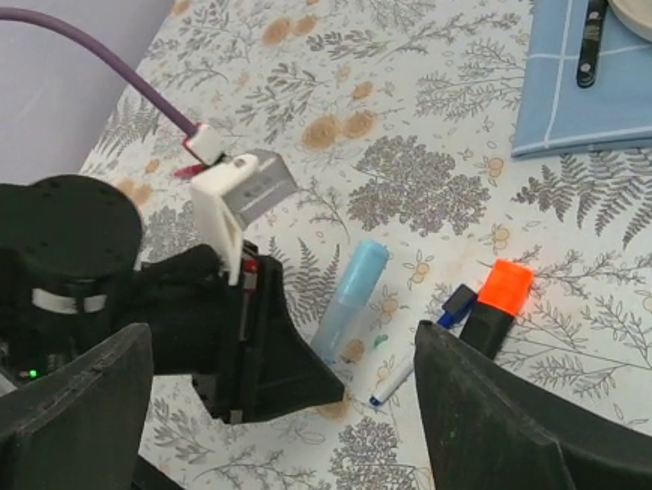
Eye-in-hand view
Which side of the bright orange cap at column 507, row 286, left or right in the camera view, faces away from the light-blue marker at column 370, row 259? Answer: right
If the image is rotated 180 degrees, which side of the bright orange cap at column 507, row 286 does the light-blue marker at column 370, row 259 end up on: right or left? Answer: right
